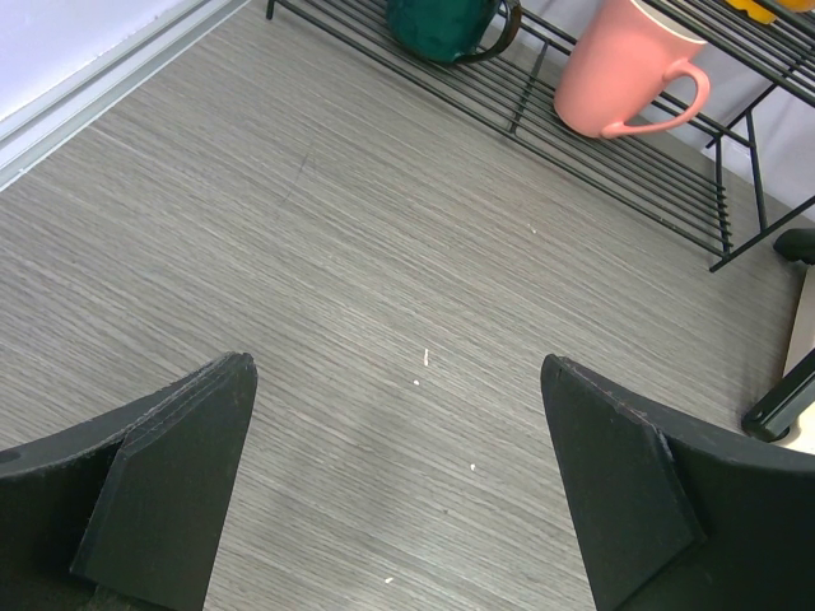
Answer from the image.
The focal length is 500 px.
The pink mug: still ahead of the fingertips after they advance 67 centimeters in the direction they face? True or false?
false

Camera view: the pink mug left or right of the gripper?
right

